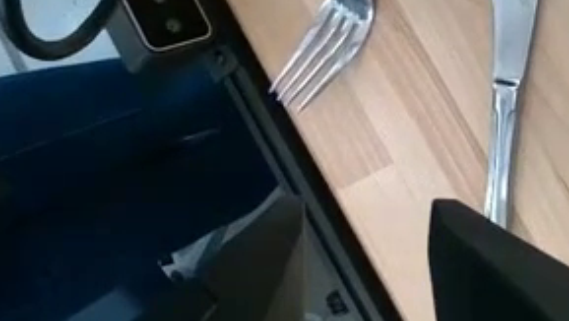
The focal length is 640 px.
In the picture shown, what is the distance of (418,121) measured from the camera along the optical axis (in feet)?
0.984

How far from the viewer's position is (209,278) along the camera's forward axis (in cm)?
7.4

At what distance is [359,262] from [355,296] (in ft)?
0.068

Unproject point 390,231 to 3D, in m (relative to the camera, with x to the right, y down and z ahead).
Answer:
(0.056, 0.036, 0.334)

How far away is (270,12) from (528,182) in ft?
0.509

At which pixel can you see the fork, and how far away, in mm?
[325,38], 316 mm

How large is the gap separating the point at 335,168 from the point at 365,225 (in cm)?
3.4

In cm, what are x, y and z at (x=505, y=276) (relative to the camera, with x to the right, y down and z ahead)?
(2.6, 1.3, 7.4)

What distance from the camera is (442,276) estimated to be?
9.7cm

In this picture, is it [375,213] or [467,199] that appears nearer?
[467,199]

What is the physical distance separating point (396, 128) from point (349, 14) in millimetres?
60

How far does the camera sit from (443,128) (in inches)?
11.51

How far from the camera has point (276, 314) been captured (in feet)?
0.216

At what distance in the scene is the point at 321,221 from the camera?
35.8cm

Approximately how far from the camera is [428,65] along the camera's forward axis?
287 millimetres

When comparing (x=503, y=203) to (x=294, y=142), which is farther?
(x=294, y=142)

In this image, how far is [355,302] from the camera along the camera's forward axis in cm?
36.2

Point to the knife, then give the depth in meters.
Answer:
(512, 38), 0.255 meters

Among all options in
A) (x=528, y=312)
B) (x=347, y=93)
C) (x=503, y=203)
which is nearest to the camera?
(x=528, y=312)
